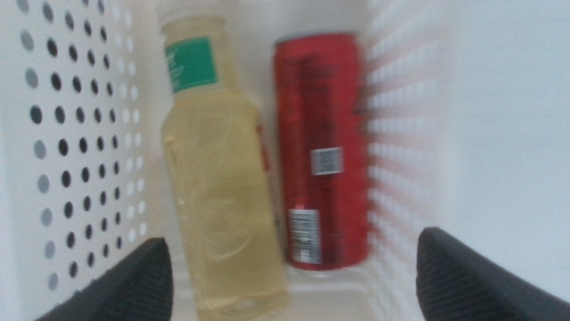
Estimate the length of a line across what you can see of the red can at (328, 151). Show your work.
Real size ~ 5.3 cm
Edges: (279, 155), (366, 149)
Size in the image = sqrt((366 - 279)**2 + (155 - 149)**2) = 87 px
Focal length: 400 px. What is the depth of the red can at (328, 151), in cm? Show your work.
Depth = focal length * real size / size in the image = 400 * 5.3 / 87 = 24.4 cm
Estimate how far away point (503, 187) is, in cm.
28.8
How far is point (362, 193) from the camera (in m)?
0.246
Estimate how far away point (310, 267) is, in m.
0.241
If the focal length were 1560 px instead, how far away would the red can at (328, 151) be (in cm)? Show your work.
Depth = focal length * real size / size in the image = 1560 * 5.3 / 87 = 95.0 cm
